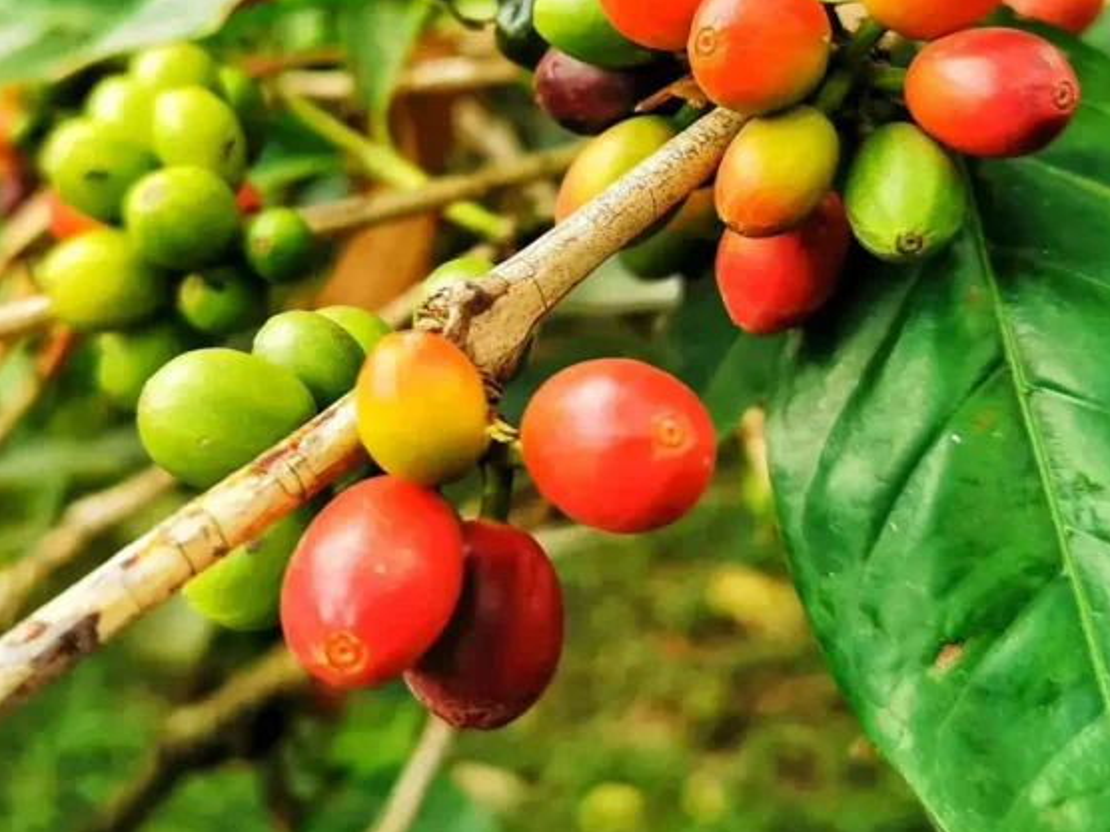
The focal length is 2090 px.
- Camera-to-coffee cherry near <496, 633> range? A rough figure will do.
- 159 millimetres.
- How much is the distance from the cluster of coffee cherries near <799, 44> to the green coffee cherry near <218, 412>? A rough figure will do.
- 53 millimetres.
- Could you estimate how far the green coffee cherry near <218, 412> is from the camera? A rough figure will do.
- 159 millimetres.
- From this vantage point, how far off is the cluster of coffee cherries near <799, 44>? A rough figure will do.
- 162 millimetres.
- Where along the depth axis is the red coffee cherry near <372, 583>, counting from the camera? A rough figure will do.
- 147 millimetres.
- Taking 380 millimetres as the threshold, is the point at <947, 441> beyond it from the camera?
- No.
